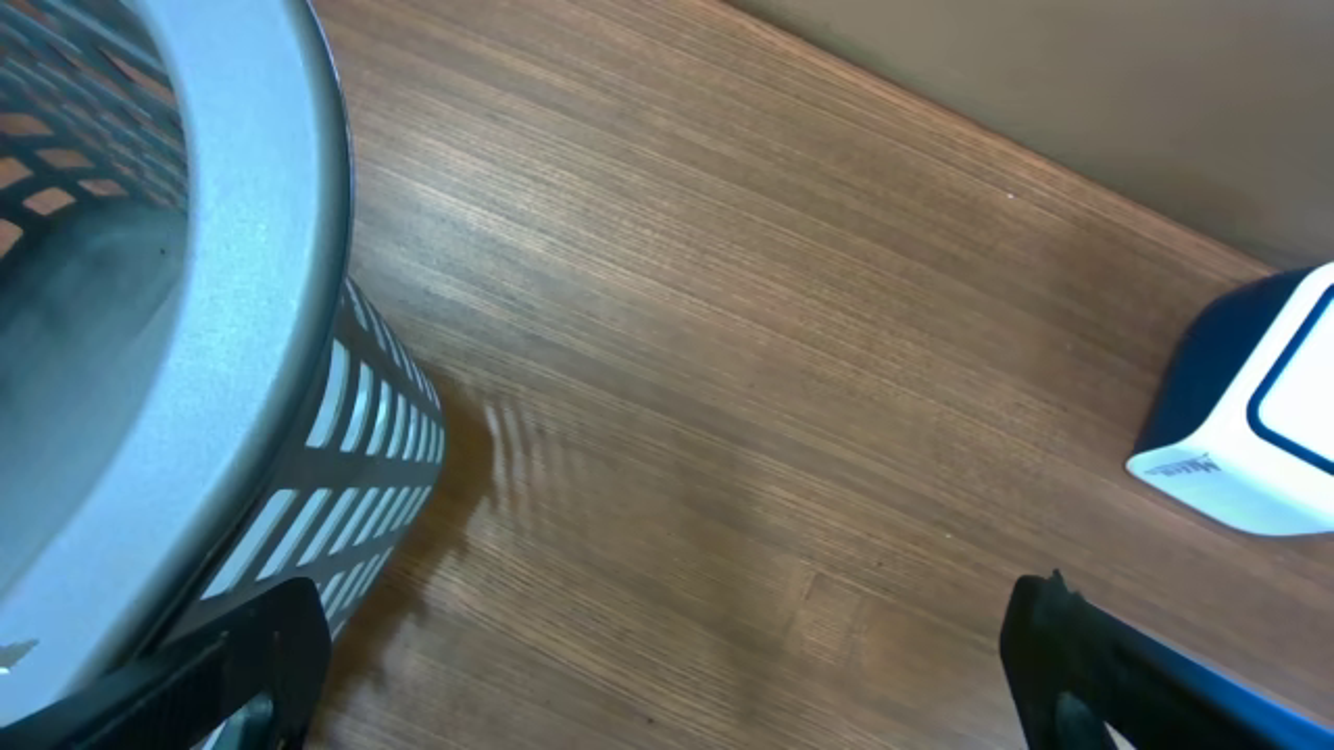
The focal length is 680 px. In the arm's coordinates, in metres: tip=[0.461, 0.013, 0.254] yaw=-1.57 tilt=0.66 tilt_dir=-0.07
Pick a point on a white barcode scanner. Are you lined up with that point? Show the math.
White barcode scanner: at (1234, 448)
Where the gripper would land if lowered straight down: (632, 543)
Offset right in the picture ≈ 0.287 m
Offset up in the picture ≈ 0.049 m
Picture right, in the arm's axes = (cos(yaw), sin(yaw)) = (cos(-1.57), sin(-1.57)) = (0.001, -1.000)
Picture up, in the arm's axes = (-sin(yaw), cos(yaw)) = (1.000, 0.001)
Move = offset right × picture right + offset up × picture up = 0.287 × (0.001, -1.000) + 0.049 × (1.000, 0.001) = (0.049, -0.287) m
Target = tip + move = (0.461, 0.013) + (0.049, -0.287) = (0.510, -0.274) m
Distance to move = √(0.049² + (-0.287)²) = 0.291 m
Lined up (within 0.02 m)? 0.291 ≥ 0.02, so no
